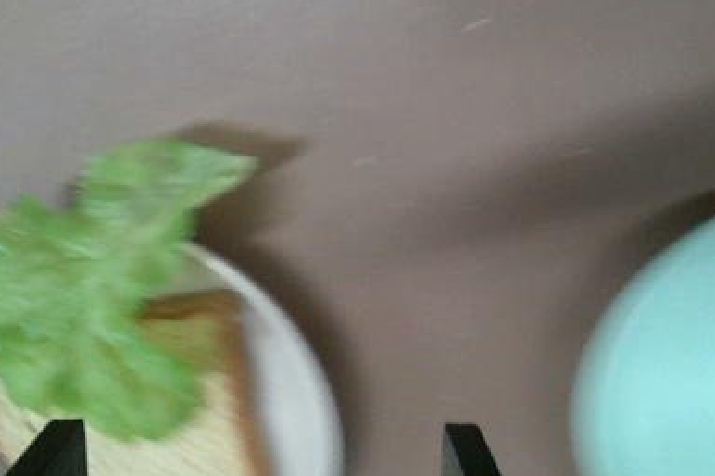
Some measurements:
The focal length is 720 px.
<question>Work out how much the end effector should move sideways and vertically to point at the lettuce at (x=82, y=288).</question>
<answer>Left by 8.3 cm; up by 0.5 cm</answer>
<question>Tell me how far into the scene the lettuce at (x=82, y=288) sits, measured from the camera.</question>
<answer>28.9 cm</answer>
